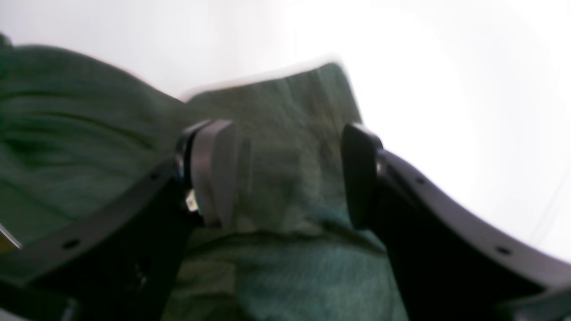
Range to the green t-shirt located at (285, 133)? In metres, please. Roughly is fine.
0.18 m.
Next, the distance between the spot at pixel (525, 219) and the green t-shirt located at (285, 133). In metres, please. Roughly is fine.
0.18 m.
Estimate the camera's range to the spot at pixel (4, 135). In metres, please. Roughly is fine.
0.20 m.
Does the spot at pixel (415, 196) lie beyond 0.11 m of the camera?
No.
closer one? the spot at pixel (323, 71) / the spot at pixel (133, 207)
The spot at pixel (133, 207).
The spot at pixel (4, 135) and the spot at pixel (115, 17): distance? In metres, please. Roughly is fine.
0.13 m.
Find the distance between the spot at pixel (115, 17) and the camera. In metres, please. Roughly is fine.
0.20 m.
